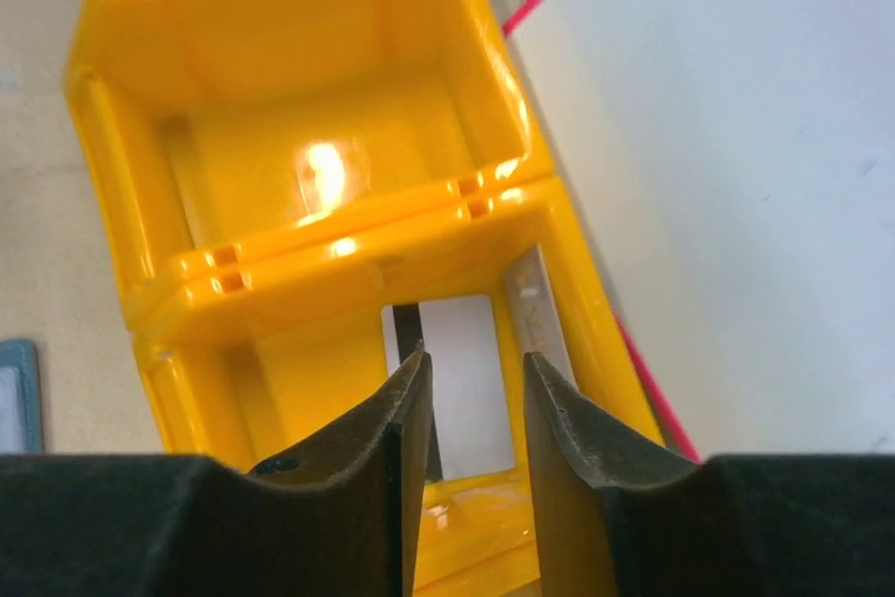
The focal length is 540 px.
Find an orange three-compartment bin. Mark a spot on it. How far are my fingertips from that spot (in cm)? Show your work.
Where the fingertips would meet: at (476, 362), depth ≈ 15.0 cm
Orange three-compartment bin: at (320, 164), depth ≈ 26.9 cm
Forward = object depth − fingertip depth = 26.9 − 15.0 = 11.9 cm
Right of the fingertips ≈ -7.9 cm
Down from the fingertips ≈ -8.6 cm
Distance = √(forward² + right² + down²) = √(11.9² + (-7.9)² + (-8.6)²) = 16.7 cm
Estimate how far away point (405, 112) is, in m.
0.28
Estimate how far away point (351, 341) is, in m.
0.26
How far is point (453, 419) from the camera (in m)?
0.26
